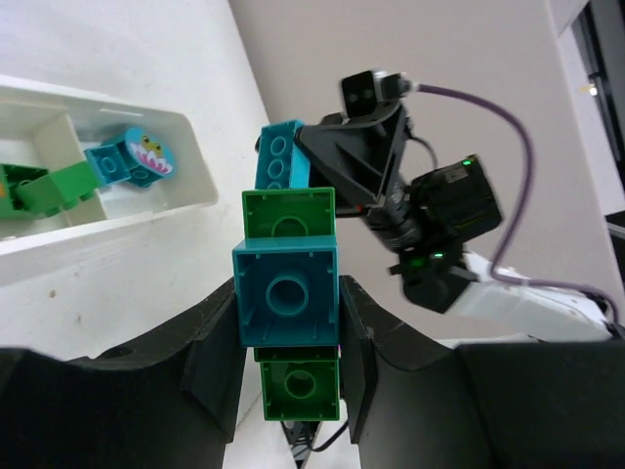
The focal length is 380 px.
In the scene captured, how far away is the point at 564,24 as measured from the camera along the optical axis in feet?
4.705

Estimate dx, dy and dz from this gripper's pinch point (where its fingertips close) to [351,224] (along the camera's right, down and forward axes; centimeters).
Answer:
(8.3, -5.0, 66.8)

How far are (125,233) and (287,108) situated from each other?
550mm

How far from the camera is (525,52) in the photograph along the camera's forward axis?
0.676 meters

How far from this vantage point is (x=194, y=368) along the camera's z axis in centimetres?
7.3

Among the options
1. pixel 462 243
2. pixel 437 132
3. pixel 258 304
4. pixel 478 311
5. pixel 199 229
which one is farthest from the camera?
pixel 437 132

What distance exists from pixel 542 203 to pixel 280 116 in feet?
1.800

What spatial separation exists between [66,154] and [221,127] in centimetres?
32.1

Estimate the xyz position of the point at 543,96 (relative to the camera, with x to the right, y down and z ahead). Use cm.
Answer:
(41.3, -25.9, 68.2)

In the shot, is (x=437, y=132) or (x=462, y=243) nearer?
(x=462, y=243)

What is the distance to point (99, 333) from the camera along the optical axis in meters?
0.292

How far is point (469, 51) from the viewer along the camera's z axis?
27.43 inches

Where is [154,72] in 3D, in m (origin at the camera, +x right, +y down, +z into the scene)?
(-0.192, -0.200, 0.454)

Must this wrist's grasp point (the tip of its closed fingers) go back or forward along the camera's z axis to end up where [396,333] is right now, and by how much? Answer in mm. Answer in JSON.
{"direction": "back", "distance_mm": 63}

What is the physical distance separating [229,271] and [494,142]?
1.815 ft

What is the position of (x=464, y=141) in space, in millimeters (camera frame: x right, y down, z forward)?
(288, -190, 732)

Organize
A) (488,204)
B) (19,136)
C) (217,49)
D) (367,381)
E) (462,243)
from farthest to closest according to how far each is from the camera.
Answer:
(217,49) > (462,243) > (488,204) > (19,136) > (367,381)

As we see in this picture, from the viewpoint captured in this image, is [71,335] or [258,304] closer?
[258,304]

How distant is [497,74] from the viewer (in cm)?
69.3

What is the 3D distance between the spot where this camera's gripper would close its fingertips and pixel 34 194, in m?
0.190

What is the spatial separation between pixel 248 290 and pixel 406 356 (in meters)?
0.065

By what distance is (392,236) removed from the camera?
37.8 centimetres

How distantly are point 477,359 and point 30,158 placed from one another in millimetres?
333

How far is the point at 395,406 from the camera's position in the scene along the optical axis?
51 millimetres

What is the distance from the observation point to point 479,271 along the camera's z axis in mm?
403

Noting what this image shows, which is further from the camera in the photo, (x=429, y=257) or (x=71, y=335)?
(x=429, y=257)

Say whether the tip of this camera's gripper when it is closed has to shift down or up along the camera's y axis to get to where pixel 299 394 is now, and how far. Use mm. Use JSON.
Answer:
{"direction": "down", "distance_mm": 41}
